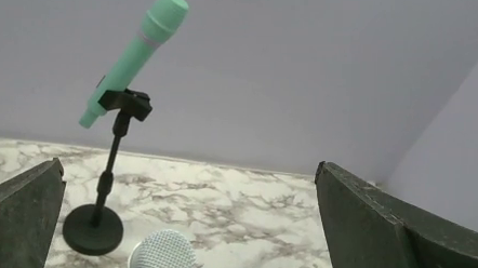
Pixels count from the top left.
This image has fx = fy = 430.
(1) Which side of the photo is the white microphone seen at [162, 262] not on, right or left?
Solution: right
(2) If a banner gradually covered the image from the bottom up, which of the white microphone seen at [162, 262] or the green microphone seen at [162, 21] would be hidden first?
Solution: the white microphone
(3) If the white microphone seen at [162, 262] and the green microphone seen at [162, 21] were lined up directly in front of the lens without changing how far each is from it, which would stay fully visible, the green microphone seen at [162, 21] or the white microphone seen at [162, 262]?
Solution: the white microphone
(4) Which way should the green microphone seen at [162, 21] slide to get closer to the centre of the photo, right or left?
Solution: right
